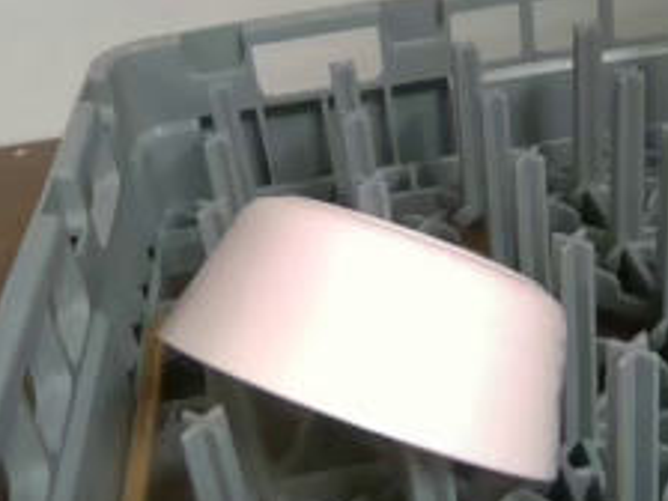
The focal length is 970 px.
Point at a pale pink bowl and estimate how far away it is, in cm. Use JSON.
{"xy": [359, 317], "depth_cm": 23.6}
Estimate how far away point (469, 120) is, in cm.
46.5
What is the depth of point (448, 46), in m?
0.478
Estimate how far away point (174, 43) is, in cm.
45.9
